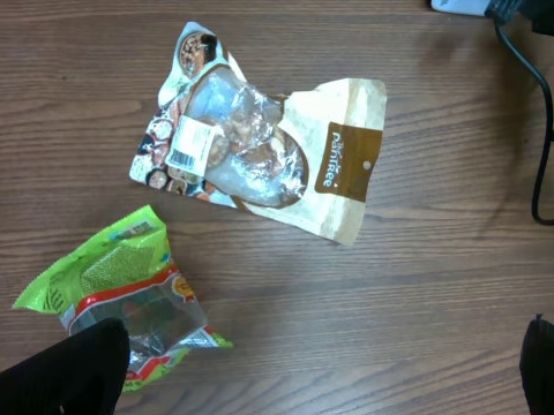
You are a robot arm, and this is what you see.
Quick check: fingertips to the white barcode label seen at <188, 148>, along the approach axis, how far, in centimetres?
26.0 cm ahead.

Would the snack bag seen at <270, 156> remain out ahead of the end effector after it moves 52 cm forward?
no

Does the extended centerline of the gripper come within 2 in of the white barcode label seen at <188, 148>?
no

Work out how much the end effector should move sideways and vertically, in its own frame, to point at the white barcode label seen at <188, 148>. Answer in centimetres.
Shift 12.0 cm left and 2.8 cm down.

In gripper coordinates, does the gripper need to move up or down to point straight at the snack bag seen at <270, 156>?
Move down.

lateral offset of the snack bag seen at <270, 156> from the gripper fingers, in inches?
Roughly 1.9 in left.

